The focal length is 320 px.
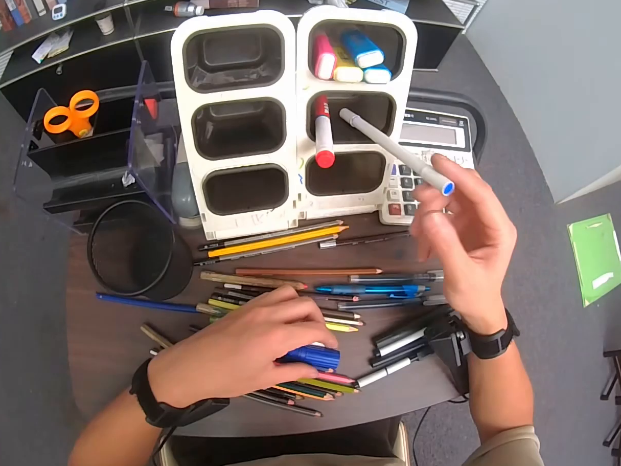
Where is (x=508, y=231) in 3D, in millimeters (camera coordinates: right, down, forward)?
(160, 2, 220)

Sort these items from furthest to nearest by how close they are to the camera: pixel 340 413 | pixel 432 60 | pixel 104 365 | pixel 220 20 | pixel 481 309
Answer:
pixel 432 60 → pixel 340 413 → pixel 104 365 → pixel 481 309 → pixel 220 20

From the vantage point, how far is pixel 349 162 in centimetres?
38.2

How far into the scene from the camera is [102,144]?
0.348m

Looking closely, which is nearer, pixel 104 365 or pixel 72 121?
pixel 72 121

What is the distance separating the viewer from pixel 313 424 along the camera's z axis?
322 mm

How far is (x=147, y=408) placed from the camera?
0.219m

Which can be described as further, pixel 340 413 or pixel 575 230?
pixel 575 230

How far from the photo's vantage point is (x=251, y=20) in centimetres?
20.9

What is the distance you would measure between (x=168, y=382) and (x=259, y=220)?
0.194m

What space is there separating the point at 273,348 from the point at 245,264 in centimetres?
12.2

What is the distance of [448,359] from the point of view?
304 mm

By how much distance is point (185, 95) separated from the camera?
0.768 feet

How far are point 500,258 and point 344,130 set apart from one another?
19.5 centimetres

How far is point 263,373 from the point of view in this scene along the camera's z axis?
262 millimetres

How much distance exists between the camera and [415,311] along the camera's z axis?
0.364 meters

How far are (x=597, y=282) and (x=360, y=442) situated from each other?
5.913 feet

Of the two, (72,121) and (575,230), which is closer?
(72,121)

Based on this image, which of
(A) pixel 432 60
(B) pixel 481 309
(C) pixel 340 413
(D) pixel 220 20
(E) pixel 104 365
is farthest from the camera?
(A) pixel 432 60

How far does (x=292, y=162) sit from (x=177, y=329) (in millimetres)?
221

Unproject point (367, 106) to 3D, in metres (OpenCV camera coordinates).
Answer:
(0.065, -0.143, 0.335)

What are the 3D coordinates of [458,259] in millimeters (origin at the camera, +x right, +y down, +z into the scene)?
(116, 23, 228)

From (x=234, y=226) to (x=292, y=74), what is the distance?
16.9 centimetres
